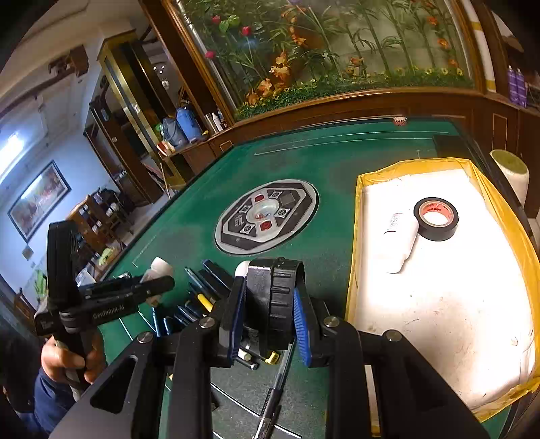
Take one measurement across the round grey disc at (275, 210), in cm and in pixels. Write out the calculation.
True size ≈ 19.4 cm
Endpoints: (215, 241), (316, 191)
Apparent size = √((316 − 215)² + (241 − 191)²) = 113 px
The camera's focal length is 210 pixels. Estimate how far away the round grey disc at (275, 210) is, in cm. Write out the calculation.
Distance = focal length × true size ÷ apparent size = 210 × 19.4 ÷ 113 = 36.1 cm
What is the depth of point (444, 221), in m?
0.180
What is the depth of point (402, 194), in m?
0.233
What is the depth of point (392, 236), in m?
0.175
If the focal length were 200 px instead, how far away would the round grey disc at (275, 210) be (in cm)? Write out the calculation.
Distance = focal length × true size ÷ apparent size = 200 × 19.4 ÷ 113 = 34.3 cm
